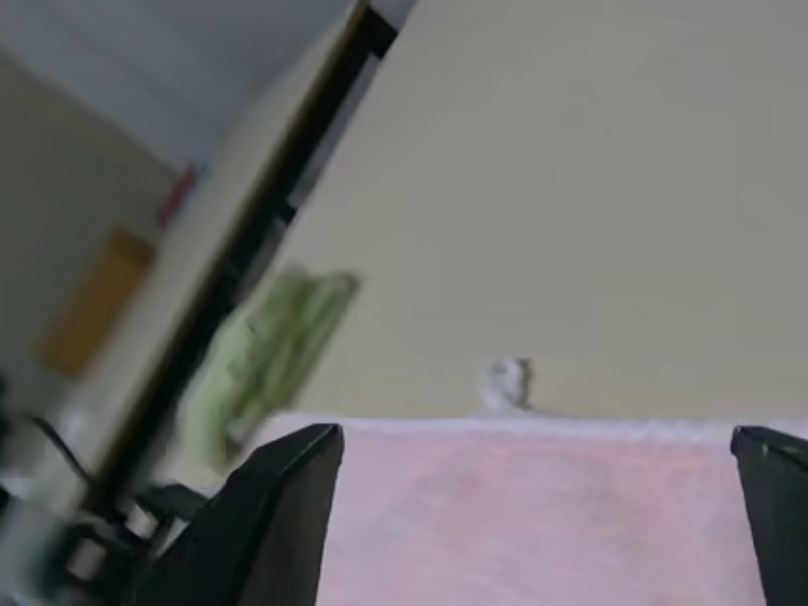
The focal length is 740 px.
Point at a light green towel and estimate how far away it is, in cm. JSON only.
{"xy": [264, 350], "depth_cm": 55.2}
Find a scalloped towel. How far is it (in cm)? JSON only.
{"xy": [524, 565], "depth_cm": 26.7}
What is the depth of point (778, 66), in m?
0.32
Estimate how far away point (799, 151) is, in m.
0.28
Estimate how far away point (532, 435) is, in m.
0.30
